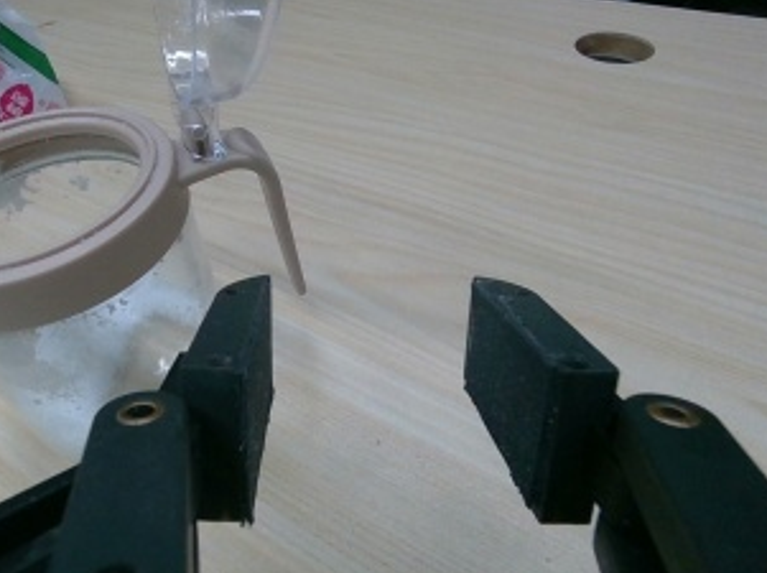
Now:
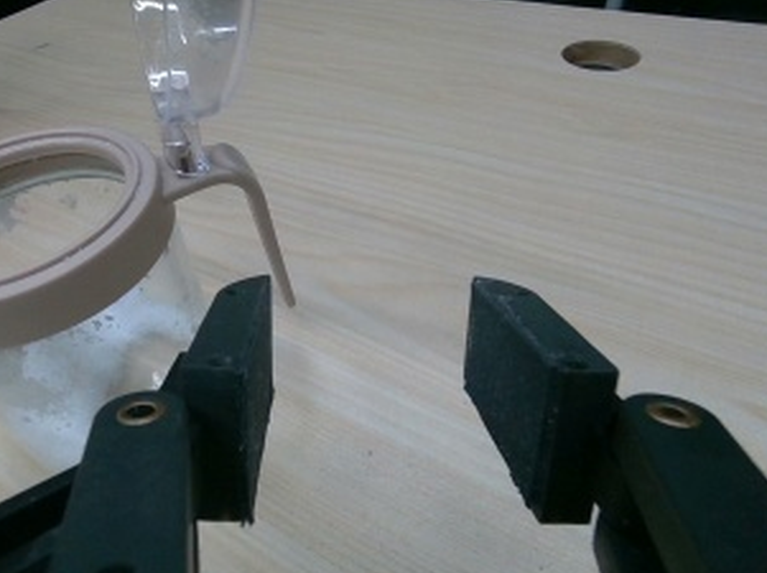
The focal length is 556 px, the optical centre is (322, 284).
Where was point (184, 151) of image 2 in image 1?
[201, 135]
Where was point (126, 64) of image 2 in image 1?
[140, 44]
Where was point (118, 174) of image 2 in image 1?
[132, 156]
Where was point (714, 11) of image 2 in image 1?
[727, 5]
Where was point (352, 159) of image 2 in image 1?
[362, 146]
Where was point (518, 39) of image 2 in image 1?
[531, 29]
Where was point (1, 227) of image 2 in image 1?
[11, 208]
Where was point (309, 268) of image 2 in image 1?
[318, 256]
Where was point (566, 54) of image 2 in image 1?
[579, 46]
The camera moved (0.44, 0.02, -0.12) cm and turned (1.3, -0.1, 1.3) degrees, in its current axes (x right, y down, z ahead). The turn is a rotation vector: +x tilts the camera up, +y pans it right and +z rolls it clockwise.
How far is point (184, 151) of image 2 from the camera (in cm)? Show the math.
In image 1: (201, 135)
Lens distortion: small
With the camera's turn undone = (201, 135) rotated by (-1.3, 0.1, -1.3) degrees = (200, 151)
Parallax in x = 200 - 184 = 16 px
Pixels from centre = 200 - 322 = -122 px
Depth = (focal length × move right - pixels from centre × move ahead) / parallax = (556 × 0.44 - (-122) × (-0.12)) / 16 = (244.64 - 14.64) / 16 = 230 / 16 = 14.4 cm
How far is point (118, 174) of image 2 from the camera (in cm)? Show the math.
In image 1: (132, 156)
Lens distortion: small
With the camera's turn undone = (132, 156) rotated by (-1.3, 0.1, -1.3) degrees = (131, 174)
Parallax in x = 131 - 118 = 13 px
Pixels from centre = 131 - 322 = -191 px
Depth = (focal length × move right - pixels from centre × move ahead) / parallax = (556 × 0.44 - (-191) × (-0.12)) / 13 = (244.64 - 22.92) / 13 = 221.72 / 13 = 17.1 cm
